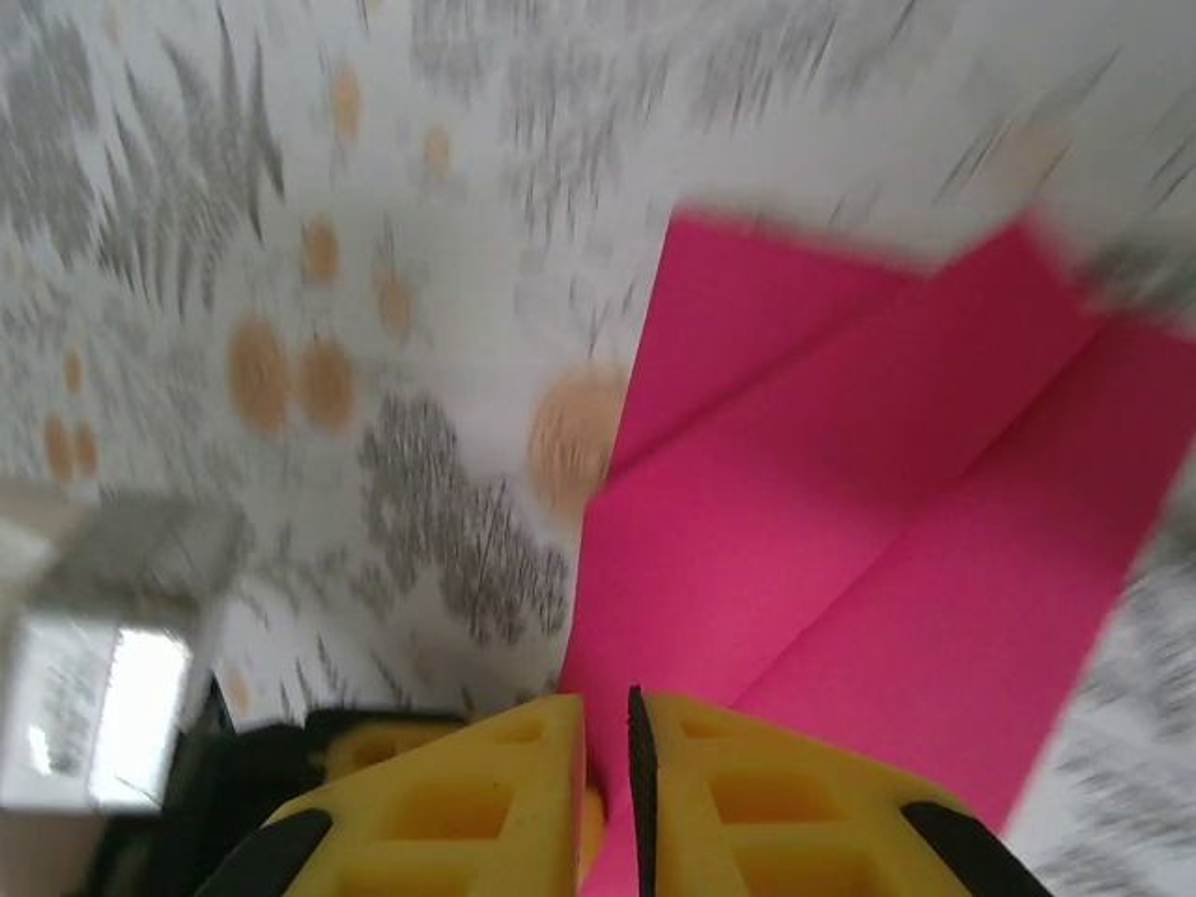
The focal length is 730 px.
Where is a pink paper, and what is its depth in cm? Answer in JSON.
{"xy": [720, 546], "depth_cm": 14.5}
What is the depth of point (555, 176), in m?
0.162
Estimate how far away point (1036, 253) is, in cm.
10.9
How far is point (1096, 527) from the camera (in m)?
0.109
